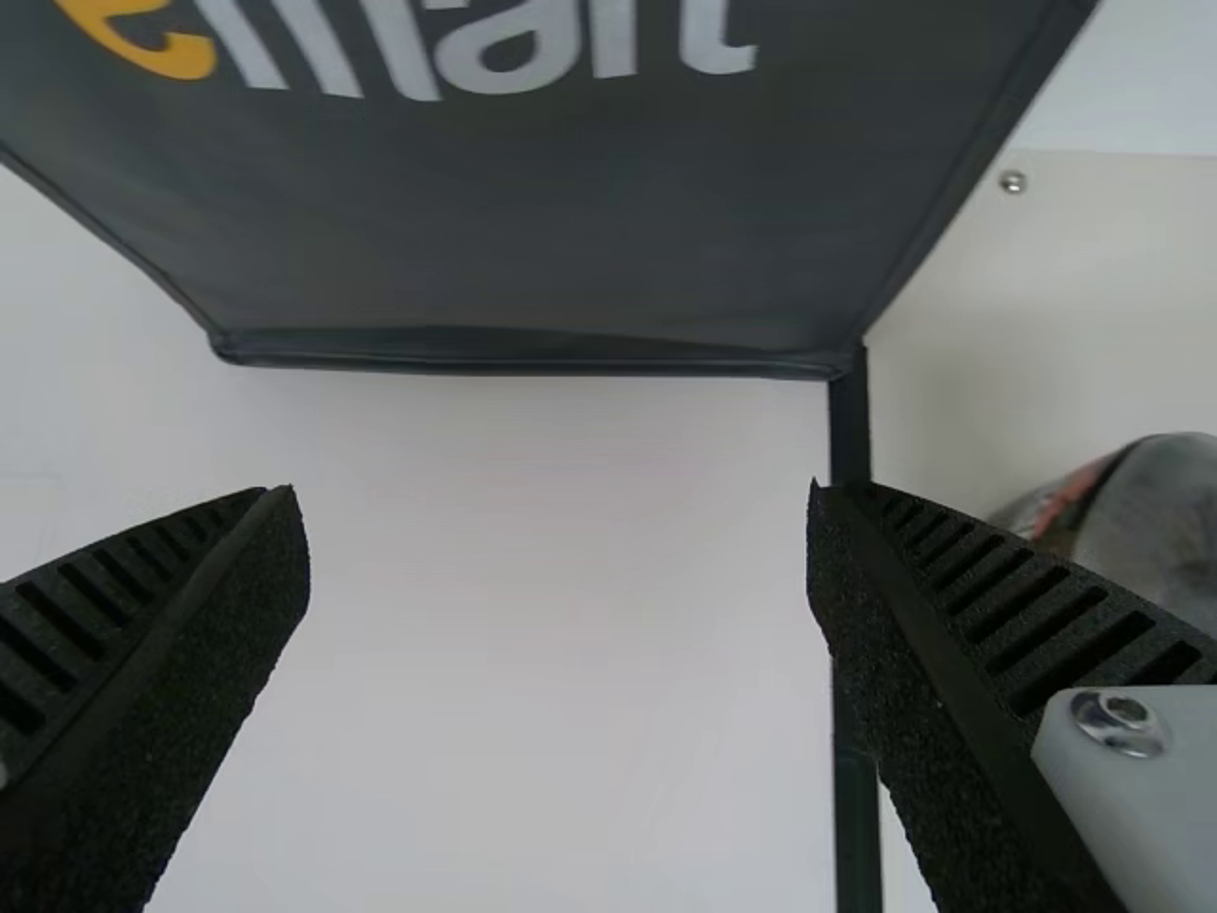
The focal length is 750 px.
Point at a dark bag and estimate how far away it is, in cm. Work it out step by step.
Pixel: (533, 265)
Opposite edges: (38, 190), (970, 190)
Size in pixels = 970 - 38 = 932 px
True size ~ 28.8 cm
Distance from the camera = focal length * true size / size in pixels = 750 * 28.8 / 932 = 23.2 cm
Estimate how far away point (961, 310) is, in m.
0.352
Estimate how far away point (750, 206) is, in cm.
21.9
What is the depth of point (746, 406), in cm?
34.0
